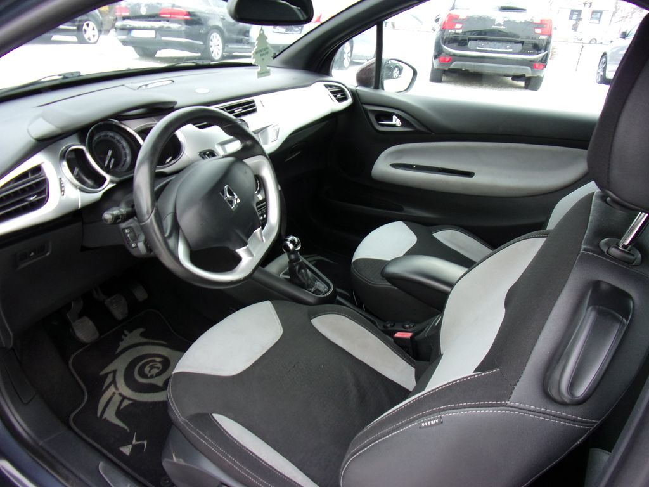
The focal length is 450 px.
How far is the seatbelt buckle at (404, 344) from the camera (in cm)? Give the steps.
Opposite edges: (411, 332), (411, 356)
True size ≈ 6.2 cm
Size in pixels = 356 - 332 = 24 px
Distance from the camera = focal length · true size / size in pixels = 450 · 6.2 / 24 = 116.2 cm
